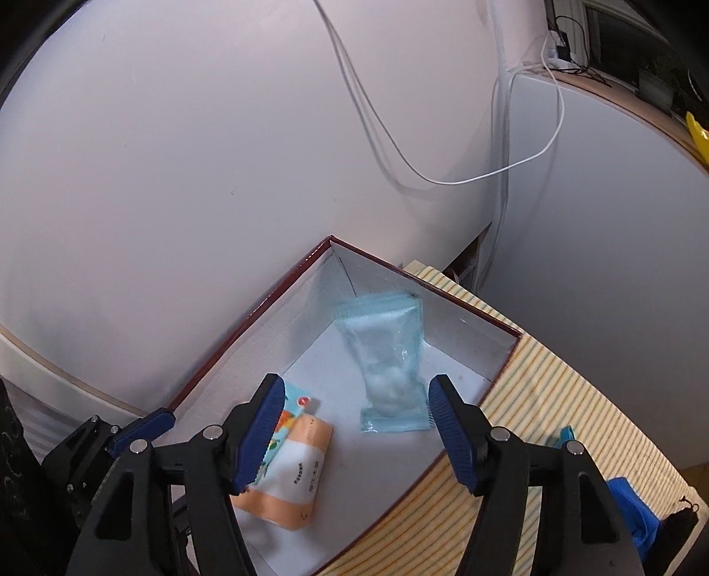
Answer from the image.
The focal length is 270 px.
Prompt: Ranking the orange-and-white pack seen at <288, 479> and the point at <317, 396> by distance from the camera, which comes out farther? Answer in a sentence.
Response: Between the point at <317, 396> and the orange-and-white pack seen at <288, 479>, the one that lies farther from the camera is the point at <317, 396>.

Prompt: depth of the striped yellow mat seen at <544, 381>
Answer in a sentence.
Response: The z-distance from the camera to the striped yellow mat seen at <544, 381> is 21.5 centimeters.

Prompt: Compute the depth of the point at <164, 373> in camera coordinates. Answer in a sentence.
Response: The camera's distance to the point at <164, 373> comes out to 19.6 centimeters.

